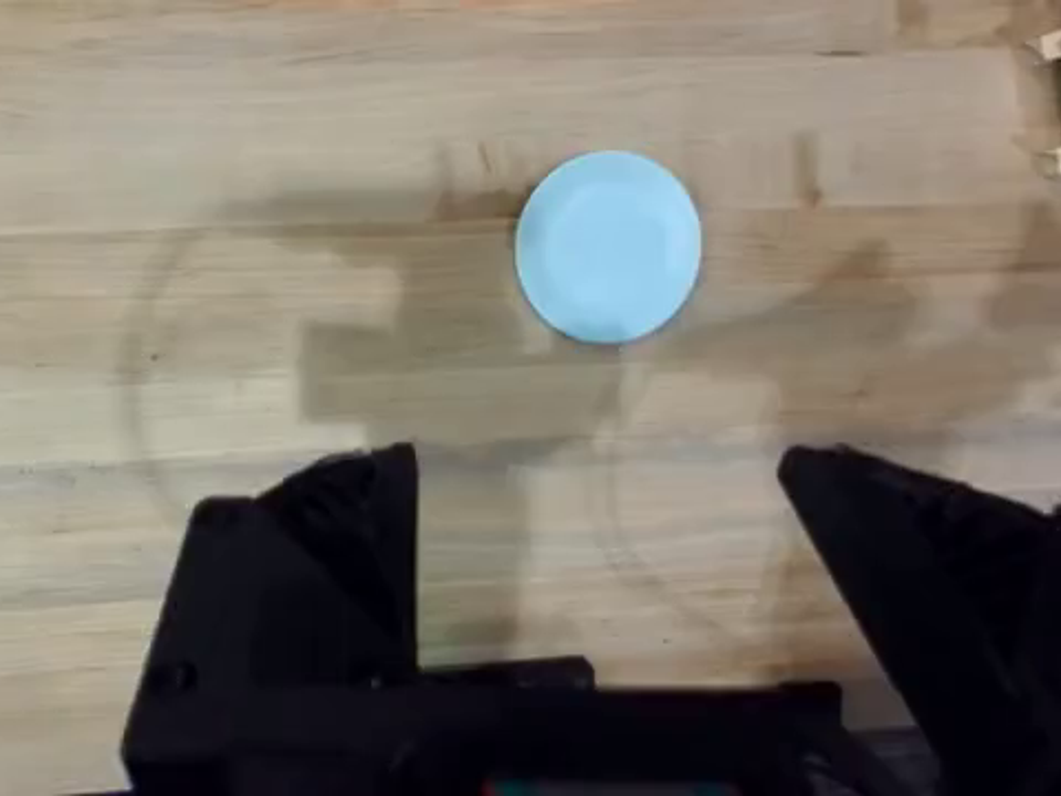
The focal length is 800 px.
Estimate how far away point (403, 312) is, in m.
0.495
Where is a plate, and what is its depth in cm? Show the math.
Pixel: (608, 224)
Edges: (607, 153), (607, 343)
Span in the image = 343 - 153 = 190 px
Actual span ≈ 11.4 cm
Depth = focal length × actual span / span in the image = 800 × 11.4 / 190 = 48.0 cm
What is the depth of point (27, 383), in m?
0.487
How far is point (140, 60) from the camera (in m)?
0.462
